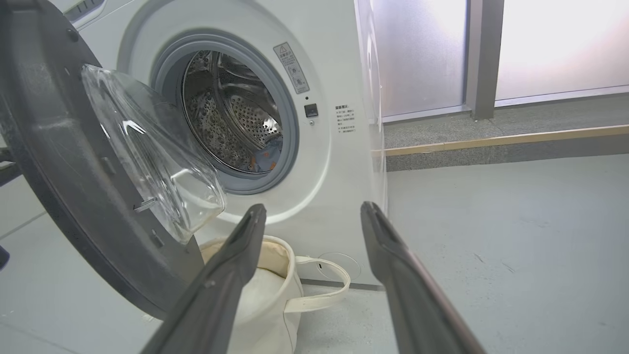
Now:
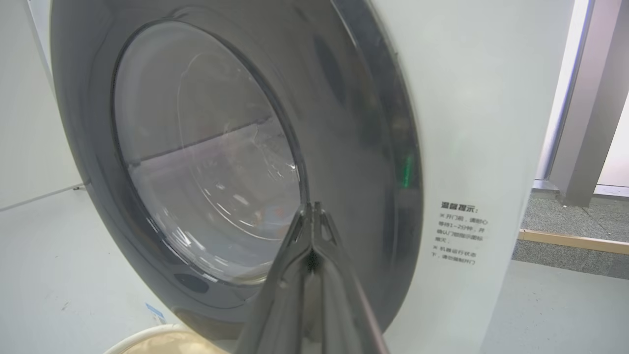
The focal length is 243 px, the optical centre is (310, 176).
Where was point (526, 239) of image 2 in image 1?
[446, 149]
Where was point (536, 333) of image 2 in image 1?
[454, 204]
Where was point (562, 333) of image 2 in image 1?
[471, 201]
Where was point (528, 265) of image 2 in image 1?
[451, 168]
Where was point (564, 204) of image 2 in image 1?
[475, 119]
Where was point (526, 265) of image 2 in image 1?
[450, 168]
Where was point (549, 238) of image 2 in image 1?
[462, 144]
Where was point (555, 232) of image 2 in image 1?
[465, 139]
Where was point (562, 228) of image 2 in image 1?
[470, 135]
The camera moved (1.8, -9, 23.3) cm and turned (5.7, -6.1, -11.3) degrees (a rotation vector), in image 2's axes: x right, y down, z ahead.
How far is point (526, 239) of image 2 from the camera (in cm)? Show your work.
Match in image 1: (446, 149)
Lens distortion: too large to triangulate
Estimated depth ≈ 74.5 cm
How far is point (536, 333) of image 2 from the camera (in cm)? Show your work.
Match in image 1: (454, 204)
Lens distortion: too large to triangulate
Estimated depth ≈ 55.7 cm
